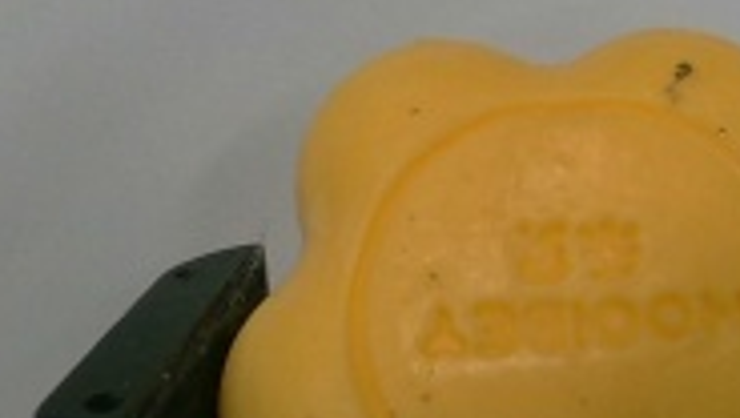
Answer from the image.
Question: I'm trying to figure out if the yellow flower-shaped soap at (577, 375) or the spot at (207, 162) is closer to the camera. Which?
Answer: the yellow flower-shaped soap at (577, 375)

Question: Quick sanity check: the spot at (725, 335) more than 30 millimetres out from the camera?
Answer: yes

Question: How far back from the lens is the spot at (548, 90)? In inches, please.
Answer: 2.7 inches

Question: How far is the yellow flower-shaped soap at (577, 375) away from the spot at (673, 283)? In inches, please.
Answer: 0.4 inches

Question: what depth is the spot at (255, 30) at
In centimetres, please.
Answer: 12.4 centimetres

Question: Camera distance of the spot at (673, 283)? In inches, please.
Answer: 2.4 inches

